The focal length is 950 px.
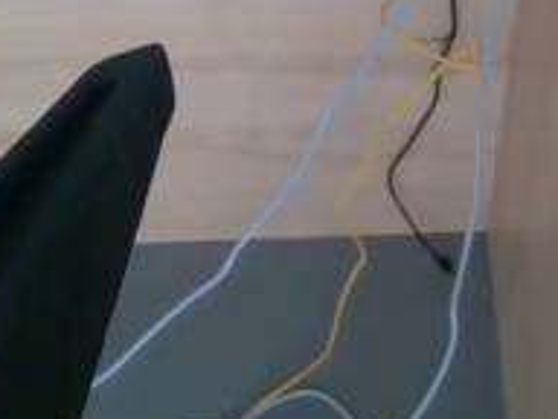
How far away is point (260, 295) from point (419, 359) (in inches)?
8.34

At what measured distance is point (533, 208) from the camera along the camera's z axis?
2.899 ft

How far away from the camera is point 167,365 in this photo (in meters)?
1.197

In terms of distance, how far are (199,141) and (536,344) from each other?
458 millimetres

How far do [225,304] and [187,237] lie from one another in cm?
11.0

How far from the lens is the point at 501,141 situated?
1.064 metres

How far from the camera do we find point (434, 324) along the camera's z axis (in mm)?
1171

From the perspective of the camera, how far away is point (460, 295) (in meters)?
1.186

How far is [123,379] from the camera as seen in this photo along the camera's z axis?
119.9cm

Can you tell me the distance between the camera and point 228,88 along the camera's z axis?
1077 mm

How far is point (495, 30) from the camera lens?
3.186ft

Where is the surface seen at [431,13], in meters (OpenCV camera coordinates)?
(0.154, -0.194, 0.971)

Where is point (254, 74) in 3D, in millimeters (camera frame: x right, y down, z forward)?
(-22, -140, 1058)

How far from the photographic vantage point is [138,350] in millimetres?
1217

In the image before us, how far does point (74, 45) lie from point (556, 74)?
1.698ft

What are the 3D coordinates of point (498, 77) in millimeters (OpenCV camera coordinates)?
(234, -136, 1018)
